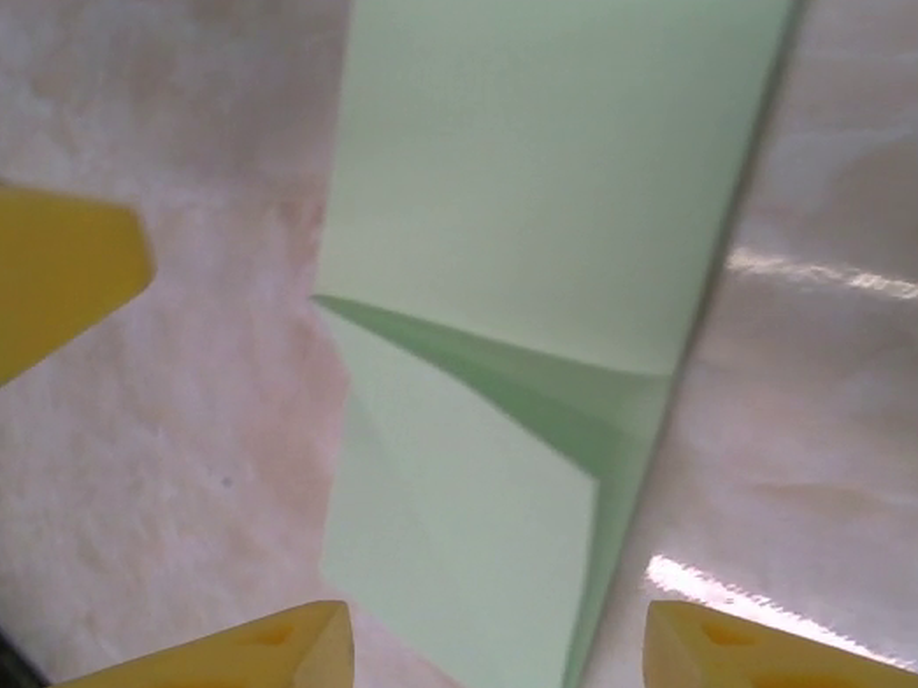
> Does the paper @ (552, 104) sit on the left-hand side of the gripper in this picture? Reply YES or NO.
NO
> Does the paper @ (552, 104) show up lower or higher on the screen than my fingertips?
higher
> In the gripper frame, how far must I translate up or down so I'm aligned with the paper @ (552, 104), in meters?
up 0.060
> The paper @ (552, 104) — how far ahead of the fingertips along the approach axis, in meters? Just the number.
0.093
